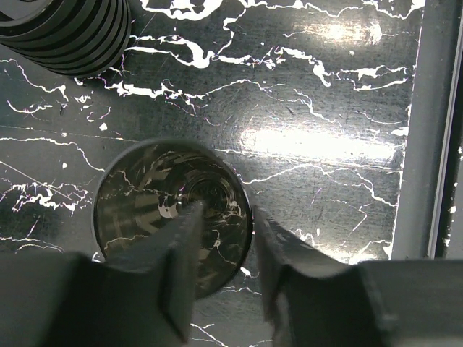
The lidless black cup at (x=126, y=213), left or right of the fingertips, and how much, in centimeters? Around 6.5 cm left.
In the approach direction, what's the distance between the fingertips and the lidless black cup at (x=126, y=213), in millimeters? Approx. 15 mm.
